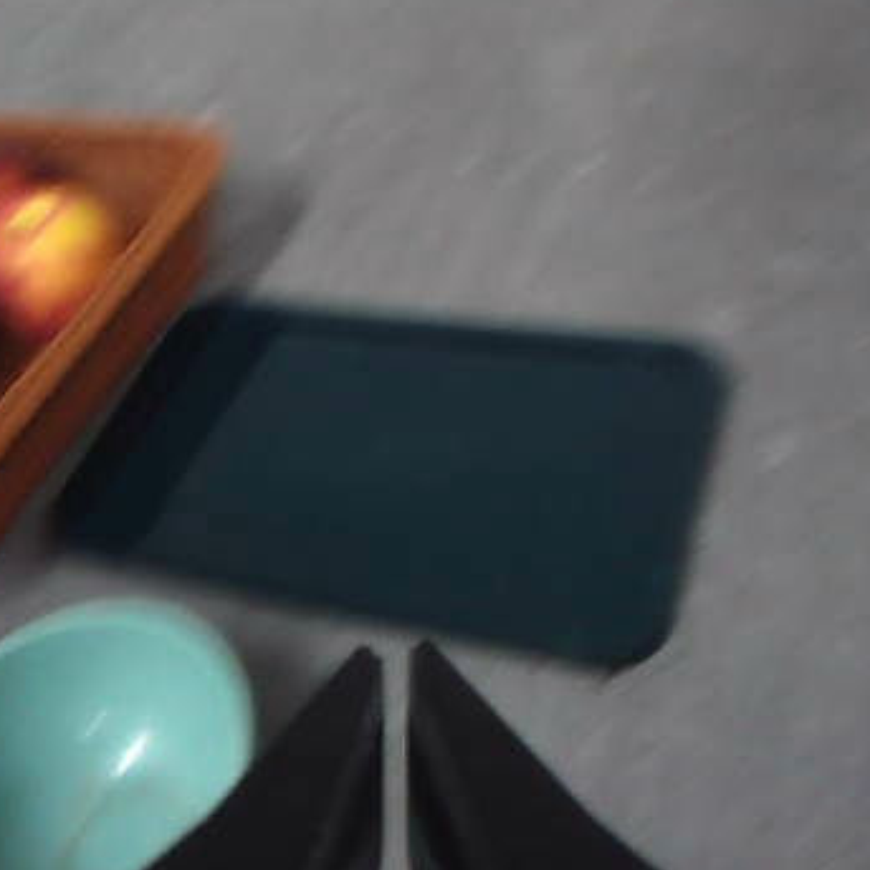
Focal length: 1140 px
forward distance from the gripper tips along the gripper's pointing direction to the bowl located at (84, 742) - 23cm
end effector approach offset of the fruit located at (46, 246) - 41cm
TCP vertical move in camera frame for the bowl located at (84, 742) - down
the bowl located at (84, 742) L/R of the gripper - left
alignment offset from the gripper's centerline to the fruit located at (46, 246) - 16cm to the left and 5cm down
